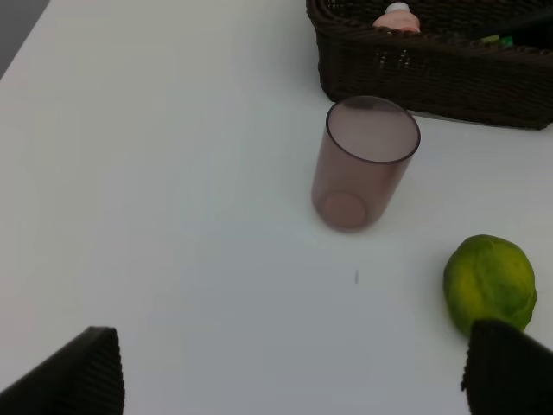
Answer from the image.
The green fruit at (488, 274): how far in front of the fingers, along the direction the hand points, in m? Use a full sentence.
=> The remaining forward travel before the fingers are even with the green fruit at (488, 274) is 0.214 m.
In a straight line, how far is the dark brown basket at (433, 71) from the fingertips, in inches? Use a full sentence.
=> The gap from the gripper tips to the dark brown basket at (433, 71) is around 16.0 in.
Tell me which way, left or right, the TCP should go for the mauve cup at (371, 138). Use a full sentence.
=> For alignment with the mauve cup at (371, 138), the direction of travel is right.
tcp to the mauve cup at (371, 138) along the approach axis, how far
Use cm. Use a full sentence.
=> Along where the gripper points, the separation between its tips and the mauve cup at (371, 138) is 29.3 cm.
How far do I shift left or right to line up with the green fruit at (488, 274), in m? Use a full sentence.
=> The left-right offset of the green fruit at (488, 274) with respect to the end effector is 0.140 m to the right.
